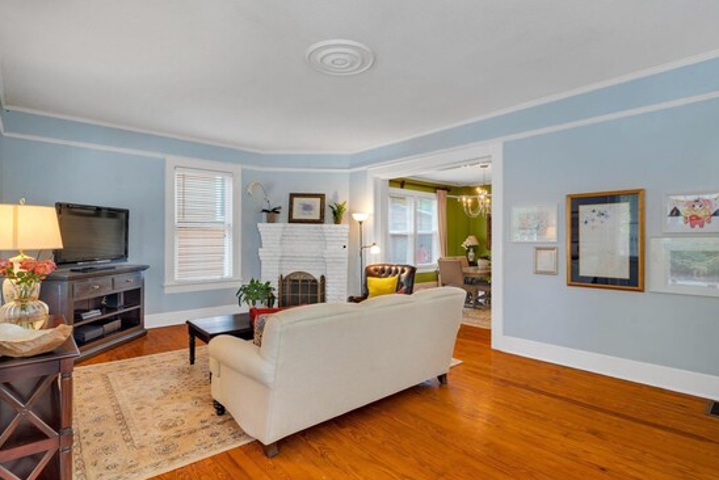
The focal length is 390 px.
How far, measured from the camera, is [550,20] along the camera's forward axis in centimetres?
256

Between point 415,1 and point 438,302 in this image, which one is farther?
point 438,302

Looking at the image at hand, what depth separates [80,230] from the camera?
173 inches

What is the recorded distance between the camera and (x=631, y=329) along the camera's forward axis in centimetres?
345

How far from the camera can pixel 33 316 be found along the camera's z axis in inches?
78.9

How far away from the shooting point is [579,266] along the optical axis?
3.77 m

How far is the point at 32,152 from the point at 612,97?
6.08 m

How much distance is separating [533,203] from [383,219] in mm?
2593

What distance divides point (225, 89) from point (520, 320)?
12.6 ft

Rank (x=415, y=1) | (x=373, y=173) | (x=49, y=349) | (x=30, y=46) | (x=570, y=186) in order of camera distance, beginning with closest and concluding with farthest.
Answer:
1. (x=49, y=349)
2. (x=415, y=1)
3. (x=30, y=46)
4. (x=570, y=186)
5. (x=373, y=173)

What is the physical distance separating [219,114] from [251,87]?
3.38ft

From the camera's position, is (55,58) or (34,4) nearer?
(34,4)

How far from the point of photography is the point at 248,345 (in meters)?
2.40

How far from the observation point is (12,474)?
5.14 ft

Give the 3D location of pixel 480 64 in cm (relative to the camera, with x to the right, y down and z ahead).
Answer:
(100, -144, 321)

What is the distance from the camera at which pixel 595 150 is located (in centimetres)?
368

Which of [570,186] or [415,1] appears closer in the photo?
[415,1]

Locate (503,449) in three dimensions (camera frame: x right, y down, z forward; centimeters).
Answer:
(87, 127, 238)

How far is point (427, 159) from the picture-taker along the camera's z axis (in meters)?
5.25

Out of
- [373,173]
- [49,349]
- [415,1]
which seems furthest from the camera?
[373,173]

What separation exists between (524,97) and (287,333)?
11.1 feet

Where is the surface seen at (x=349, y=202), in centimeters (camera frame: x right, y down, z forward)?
(-16, -62, 644)

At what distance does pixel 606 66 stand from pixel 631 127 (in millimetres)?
606
